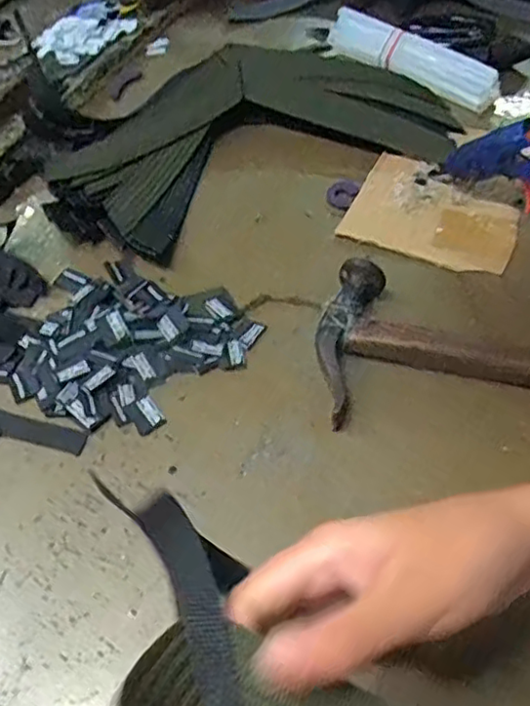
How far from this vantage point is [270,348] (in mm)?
442

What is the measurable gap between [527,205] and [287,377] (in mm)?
235

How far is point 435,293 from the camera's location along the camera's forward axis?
464 millimetres

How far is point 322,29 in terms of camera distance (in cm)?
69.8

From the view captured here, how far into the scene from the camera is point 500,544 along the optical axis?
23.0 centimetres

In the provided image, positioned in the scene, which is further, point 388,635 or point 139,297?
point 139,297

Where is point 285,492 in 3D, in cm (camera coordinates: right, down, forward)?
(1.2, 8.2, 36.9)

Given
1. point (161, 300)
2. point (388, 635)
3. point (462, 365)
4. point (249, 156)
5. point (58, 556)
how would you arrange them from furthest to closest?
point (249, 156) > point (161, 300) > point (462, 365) > point (58, 556) > point (388, 635)

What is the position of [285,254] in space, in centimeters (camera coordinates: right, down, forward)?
(1.6, -7.7, 50.6)

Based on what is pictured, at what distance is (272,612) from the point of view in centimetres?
23.3

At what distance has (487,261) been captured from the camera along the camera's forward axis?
1.555 feet

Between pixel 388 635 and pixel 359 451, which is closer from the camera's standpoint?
pixel 388 635

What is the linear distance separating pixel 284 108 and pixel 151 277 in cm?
20.9

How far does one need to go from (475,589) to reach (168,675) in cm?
10.7

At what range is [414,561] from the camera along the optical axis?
0.23 meters

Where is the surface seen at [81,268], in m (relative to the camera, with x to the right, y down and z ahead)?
(-0.143, -0.066, 0.498)

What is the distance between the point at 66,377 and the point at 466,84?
445 mm

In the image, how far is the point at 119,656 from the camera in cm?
32.0

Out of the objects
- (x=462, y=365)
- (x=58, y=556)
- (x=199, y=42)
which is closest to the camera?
(x=58, y=556)

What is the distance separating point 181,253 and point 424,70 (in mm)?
300

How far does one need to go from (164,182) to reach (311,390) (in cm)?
23.7

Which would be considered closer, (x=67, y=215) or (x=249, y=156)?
(x=67, y=215)

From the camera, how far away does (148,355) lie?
43.0 centimetres
